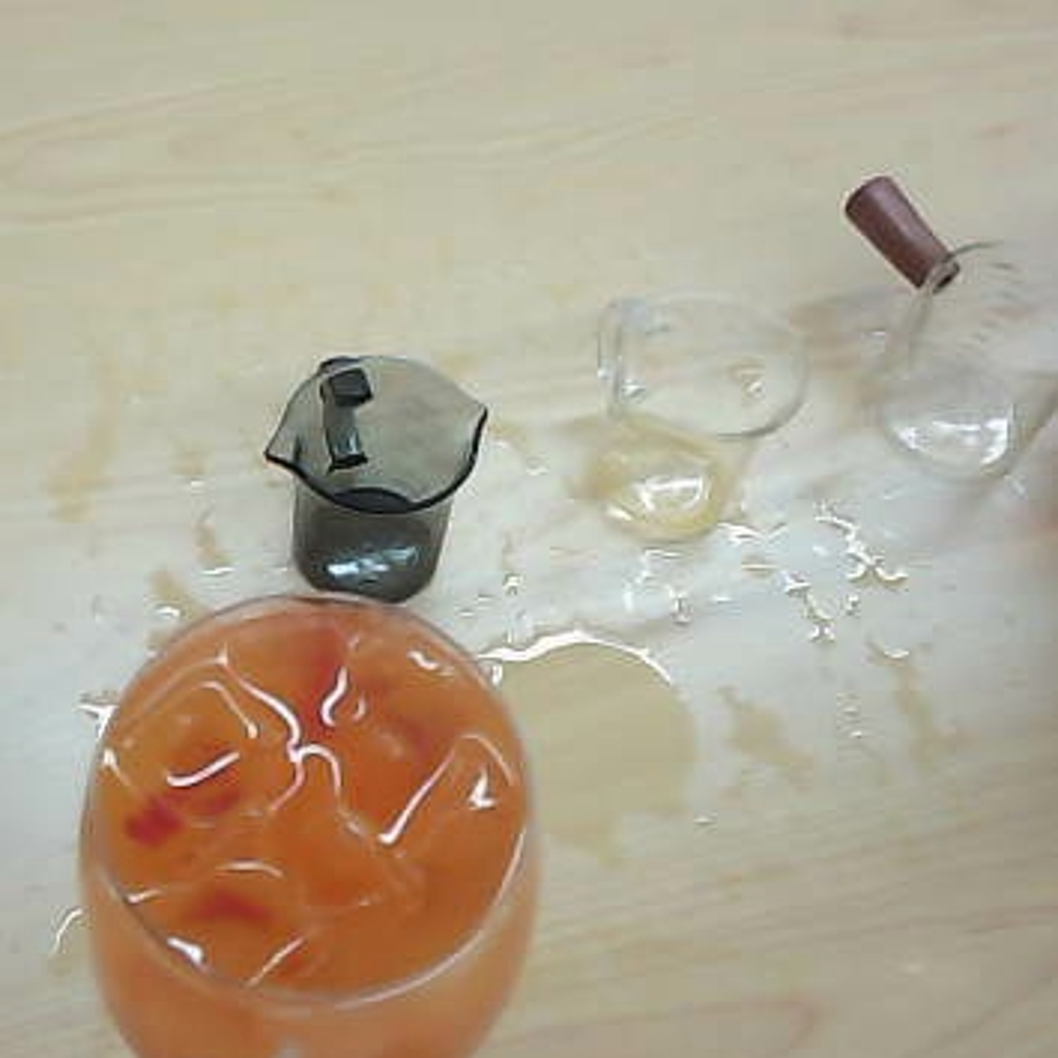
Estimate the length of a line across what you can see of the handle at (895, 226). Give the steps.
True size ~ 4.0 cm
Opposite edges: (857, 188), (933, 264)
Size in the image = sqrt((933 - 857)**2 + (264 - 188)**2) = 107 px
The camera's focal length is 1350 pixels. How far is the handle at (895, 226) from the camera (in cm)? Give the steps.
Depth = focal length * true size / size in the image = 1350 * 4.0 / 107 = 50.5 cm
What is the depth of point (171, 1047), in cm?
20.2
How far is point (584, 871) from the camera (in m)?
0.401
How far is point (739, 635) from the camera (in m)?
0.445
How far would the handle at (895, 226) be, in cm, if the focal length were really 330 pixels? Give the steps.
Depth = focal length * true size / size in the image = 330 * 4.0 / 107 = 12.3 cm
